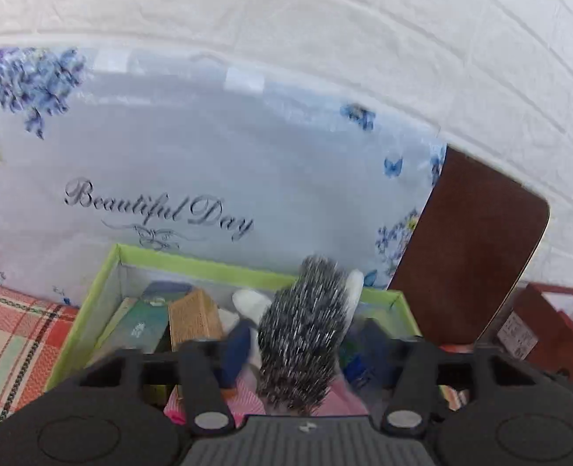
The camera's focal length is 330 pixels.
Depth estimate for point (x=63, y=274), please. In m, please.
0.279 m
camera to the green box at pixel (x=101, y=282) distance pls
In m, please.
0.224 m
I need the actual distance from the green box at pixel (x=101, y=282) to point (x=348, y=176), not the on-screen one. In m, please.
0.218 m
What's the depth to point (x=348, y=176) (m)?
0.267 m
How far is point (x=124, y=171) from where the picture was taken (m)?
0.239 m
